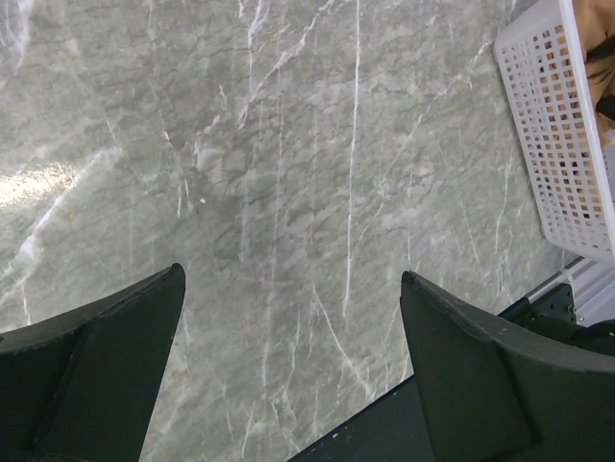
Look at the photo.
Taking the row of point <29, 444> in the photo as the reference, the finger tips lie above it.
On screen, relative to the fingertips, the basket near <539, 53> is higher.
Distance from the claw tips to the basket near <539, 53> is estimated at 388 mm.
